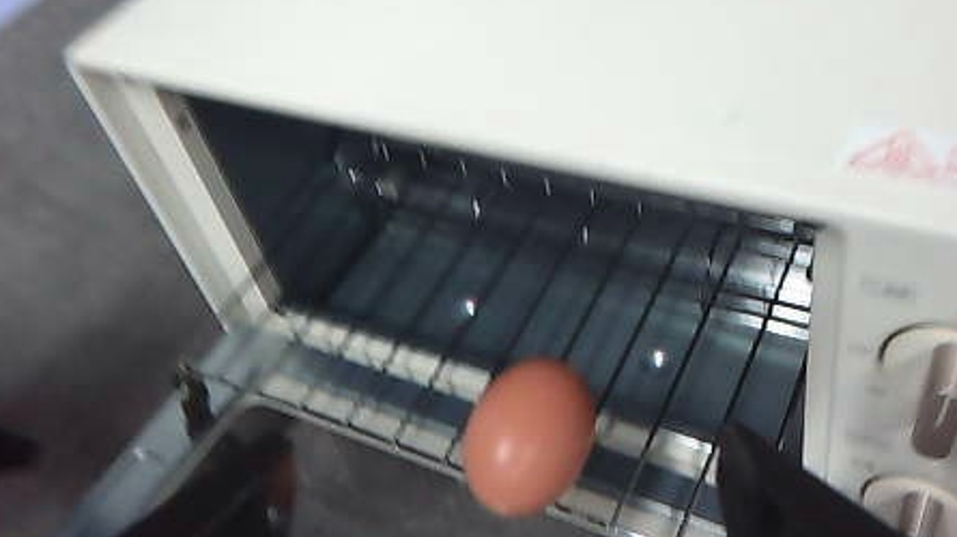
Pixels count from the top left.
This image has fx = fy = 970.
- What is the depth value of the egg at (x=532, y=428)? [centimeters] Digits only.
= 35.7
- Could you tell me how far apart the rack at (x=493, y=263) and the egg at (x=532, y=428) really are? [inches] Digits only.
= 6.5
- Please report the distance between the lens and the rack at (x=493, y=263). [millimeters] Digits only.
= 512
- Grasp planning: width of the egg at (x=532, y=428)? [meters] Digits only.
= 0.045
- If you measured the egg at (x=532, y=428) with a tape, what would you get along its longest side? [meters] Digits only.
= 0.063
